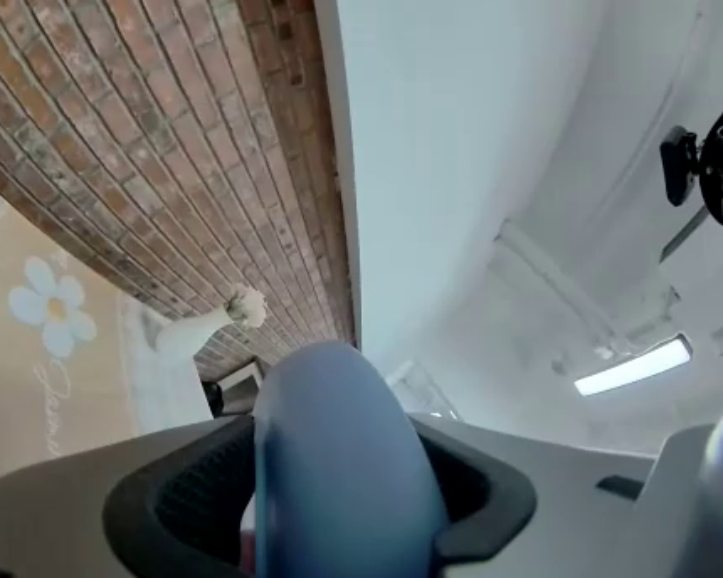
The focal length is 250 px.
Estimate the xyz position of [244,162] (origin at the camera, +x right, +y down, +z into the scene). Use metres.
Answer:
(-0.309, -0.351, 0.603)

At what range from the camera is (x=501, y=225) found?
7.622 ft

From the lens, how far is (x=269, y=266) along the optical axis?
97.2 centimetres

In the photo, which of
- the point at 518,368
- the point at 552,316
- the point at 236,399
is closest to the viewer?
the point at 236,399

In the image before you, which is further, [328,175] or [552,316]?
[552,316]

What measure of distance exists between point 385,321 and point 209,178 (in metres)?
1.712

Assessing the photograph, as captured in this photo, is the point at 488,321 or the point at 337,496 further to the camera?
the point at 488,321

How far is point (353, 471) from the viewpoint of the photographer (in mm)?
76

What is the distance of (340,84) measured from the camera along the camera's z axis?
0.496m

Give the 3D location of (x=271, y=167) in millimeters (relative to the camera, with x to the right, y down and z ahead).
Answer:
(-254, -359, 668)

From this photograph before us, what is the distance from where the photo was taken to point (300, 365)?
11.1cm

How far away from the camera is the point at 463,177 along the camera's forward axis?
44.38 inches

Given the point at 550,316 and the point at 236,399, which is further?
the point at 550,316

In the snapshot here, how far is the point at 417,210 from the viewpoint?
1080 millimetres

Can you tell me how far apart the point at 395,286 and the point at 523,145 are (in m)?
1.201

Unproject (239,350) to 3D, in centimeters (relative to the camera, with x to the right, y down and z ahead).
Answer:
(-68.3, 35.1, 130.5)

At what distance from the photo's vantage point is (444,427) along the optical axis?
93mm

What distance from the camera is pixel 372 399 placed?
101 millimetres

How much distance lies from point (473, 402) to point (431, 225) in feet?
13.443

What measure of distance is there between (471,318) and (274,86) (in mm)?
4030

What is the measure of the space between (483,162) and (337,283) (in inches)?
38.96

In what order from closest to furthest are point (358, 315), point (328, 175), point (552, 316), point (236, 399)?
point (328, 175), point (358, 315), point (236, 399), point (552, 316)

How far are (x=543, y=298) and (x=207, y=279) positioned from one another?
126.77 inches
